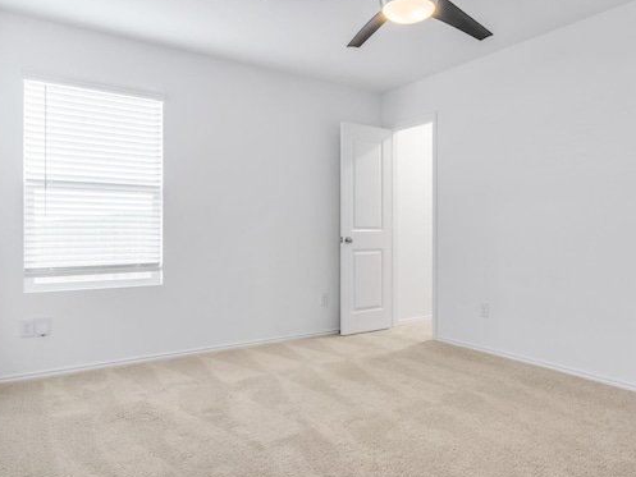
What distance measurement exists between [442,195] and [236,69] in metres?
2.17

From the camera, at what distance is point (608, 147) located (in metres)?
3.09

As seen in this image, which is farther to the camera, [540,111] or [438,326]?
[438,326]

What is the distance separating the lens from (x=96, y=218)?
12.1 feet

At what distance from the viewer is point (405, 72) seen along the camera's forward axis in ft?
14.4

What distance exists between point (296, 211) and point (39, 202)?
2067 mm

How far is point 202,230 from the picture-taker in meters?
4.08

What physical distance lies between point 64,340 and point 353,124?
3.10 m

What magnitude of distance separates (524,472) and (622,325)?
62.7 inches

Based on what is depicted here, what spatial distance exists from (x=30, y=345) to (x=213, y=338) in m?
1.30

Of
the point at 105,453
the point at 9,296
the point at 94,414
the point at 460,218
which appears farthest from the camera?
the point at 460,218

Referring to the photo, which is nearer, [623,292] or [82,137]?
[623,292]

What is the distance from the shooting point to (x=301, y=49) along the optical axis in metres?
3.87

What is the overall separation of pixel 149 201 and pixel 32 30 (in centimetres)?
139

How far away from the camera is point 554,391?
297 cm

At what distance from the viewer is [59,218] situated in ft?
11.6

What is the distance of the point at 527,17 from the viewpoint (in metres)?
3.19

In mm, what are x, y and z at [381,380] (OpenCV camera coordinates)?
(444, 979, 3263)

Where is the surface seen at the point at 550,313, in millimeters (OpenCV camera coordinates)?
(1749, 567, 3463)

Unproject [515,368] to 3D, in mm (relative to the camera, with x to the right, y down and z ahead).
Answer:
(1474, 976, 3469)

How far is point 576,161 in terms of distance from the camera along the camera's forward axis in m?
3.29

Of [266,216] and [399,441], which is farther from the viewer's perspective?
[266,216]

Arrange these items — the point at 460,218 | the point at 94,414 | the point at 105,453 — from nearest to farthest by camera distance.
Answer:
the point at 105,453 → the point at 94,414 → the point at 460,218
